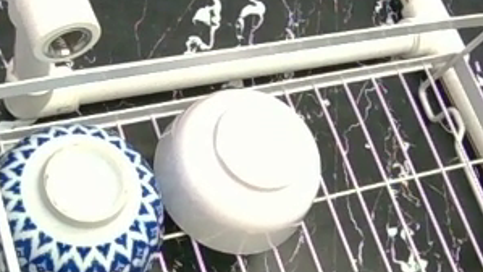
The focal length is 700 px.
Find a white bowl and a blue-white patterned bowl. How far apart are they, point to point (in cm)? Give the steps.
White bowl: at (235, 167), depth ~ 41.8 cm
Blue-white patterned bowl: at (78, 183), depth ~ 38.6 cm
Offset across the image ~ 9.1 cm
Depth offset = 41.8 - 38.6 = 3.2 cm
Straight-line distance = sqrt(offset across the image**2 + depth offset**2) = sqrt(9.1**2 + 3.2**2) = 9.6 cm
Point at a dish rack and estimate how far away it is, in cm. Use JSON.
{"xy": [401, 221], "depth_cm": 55.1}
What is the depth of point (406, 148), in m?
0.58
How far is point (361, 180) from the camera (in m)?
0.56
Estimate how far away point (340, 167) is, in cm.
55.5
